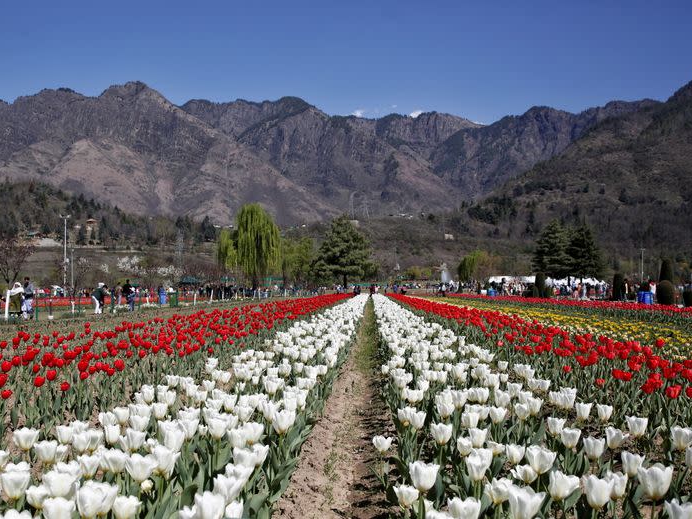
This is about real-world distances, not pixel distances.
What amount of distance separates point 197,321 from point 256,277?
34.3 meters

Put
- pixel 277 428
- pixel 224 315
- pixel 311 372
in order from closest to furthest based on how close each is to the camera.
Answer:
pixel 277 428 < pixel 311 372 < pixel 224 315

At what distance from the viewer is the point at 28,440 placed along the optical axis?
3.97m

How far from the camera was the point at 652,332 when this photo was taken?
46.3 ft

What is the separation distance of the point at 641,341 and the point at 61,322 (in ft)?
57.9

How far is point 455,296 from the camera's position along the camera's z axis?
46.5 metres

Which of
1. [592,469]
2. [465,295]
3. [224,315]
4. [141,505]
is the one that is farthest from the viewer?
[465,295]

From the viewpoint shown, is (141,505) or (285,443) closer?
(141,505)

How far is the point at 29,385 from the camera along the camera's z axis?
8628mm

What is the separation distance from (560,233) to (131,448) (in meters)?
79.4

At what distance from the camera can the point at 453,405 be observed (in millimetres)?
5153

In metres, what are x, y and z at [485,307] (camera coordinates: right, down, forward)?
(6.23, 2.15, 26.86)

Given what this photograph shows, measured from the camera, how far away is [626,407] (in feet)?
19.7

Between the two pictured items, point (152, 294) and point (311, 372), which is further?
point (152, 294)

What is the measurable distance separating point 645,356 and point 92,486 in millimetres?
7172

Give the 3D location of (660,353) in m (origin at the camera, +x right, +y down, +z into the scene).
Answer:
(5.37, 1.61, 10.19)

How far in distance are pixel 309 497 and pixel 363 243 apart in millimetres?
62678

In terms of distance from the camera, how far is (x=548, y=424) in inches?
175

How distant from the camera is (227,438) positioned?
4581 millimetres

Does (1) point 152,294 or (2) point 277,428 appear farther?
(1) point 152,294

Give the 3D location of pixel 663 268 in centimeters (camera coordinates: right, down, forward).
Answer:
(1885, 54, 3542)

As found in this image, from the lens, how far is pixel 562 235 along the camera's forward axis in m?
77.5

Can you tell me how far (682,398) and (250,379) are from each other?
15.7ft
